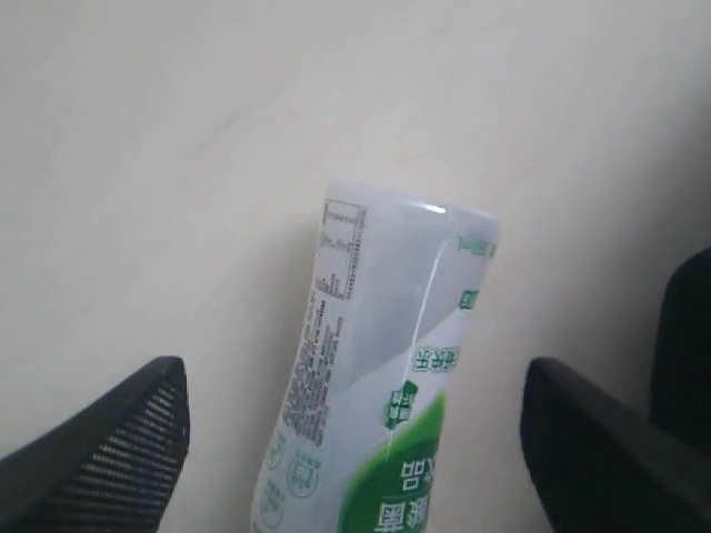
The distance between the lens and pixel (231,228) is 25 centimetres.
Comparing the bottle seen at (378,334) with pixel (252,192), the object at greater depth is pixel (252,192).
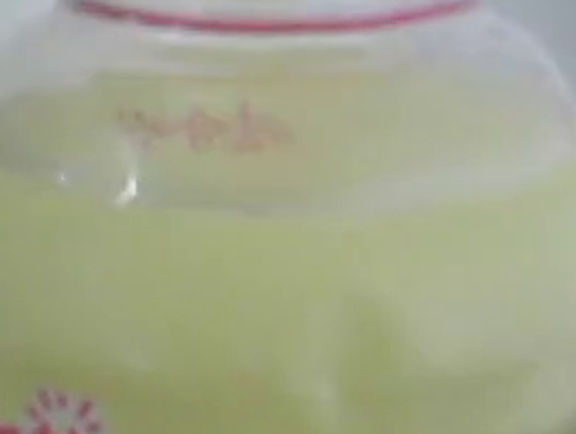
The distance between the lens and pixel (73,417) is 8 centimetres.
